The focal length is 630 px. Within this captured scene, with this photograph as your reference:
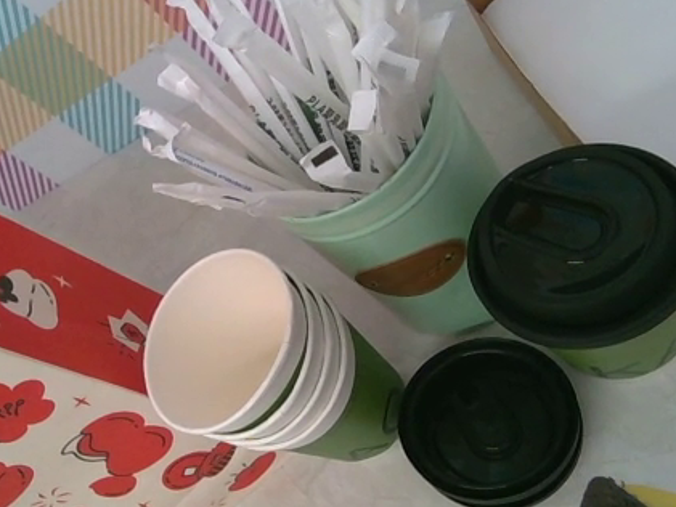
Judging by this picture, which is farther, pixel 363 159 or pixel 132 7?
pixel 132 7

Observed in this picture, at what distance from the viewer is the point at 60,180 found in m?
0.731

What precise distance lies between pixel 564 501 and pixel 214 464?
19.6cm

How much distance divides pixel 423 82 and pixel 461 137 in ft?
0.171

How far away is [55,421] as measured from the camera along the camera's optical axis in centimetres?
27.9

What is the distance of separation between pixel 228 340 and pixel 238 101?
0.119 metres

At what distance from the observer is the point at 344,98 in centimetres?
29.8

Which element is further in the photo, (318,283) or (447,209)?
(318,283)

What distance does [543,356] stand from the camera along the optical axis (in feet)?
1.109

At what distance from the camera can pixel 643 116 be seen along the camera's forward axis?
1.155 feet

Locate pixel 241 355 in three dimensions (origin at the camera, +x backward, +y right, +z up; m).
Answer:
(-0.307, -0.048, -0.050)

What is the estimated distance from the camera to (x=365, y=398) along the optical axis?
0.324 m

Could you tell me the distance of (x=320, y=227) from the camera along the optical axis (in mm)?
290

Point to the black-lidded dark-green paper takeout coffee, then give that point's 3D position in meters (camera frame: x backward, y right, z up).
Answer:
(588,259), at (-0.252, 0.094, -0.002)

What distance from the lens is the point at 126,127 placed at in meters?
0.672

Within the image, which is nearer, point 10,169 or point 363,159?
point 363,159

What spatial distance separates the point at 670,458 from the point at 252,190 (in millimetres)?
237

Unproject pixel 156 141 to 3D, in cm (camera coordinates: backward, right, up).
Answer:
(-28.6, -8.4, 5.2)
